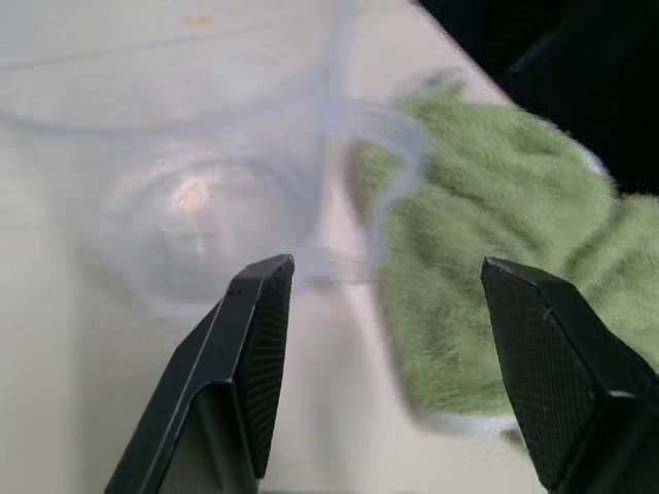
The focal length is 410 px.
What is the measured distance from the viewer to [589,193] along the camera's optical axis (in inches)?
6.31

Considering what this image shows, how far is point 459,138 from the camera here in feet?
0.630

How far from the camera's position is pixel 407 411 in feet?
0.480

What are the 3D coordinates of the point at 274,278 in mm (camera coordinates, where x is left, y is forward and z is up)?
(10, 81, -6)

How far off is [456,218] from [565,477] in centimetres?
11.3

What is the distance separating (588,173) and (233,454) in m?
0.170

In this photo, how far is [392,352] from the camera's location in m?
0.153

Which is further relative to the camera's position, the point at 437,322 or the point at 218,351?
the point at 437,322

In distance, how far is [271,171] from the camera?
0.205 meters

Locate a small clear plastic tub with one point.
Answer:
[196, 222]

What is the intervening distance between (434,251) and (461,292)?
0.062 feet

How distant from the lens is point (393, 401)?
149 millimetres

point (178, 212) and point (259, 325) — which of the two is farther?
point (178, 212)

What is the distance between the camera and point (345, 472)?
0.134 meters

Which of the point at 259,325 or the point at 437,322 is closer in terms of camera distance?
the point at 259,325

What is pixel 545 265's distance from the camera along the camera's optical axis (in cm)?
15.4

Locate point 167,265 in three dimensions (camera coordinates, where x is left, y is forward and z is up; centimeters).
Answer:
(6.5, 16.9, -0.8)

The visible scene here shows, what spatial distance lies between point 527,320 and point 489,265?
0.085 ft
